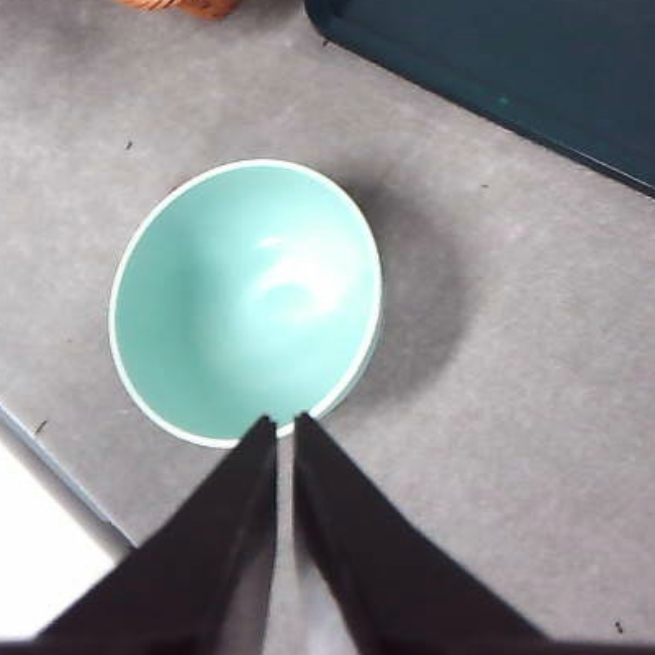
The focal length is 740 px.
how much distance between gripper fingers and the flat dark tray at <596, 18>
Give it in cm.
The fingertips are 29 cm from the flat dark tray at <596, 18>.
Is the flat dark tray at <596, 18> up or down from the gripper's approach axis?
In the gripper frame, pointing straight at the flat dark tray at <596, 18> requires the gripper to move up.
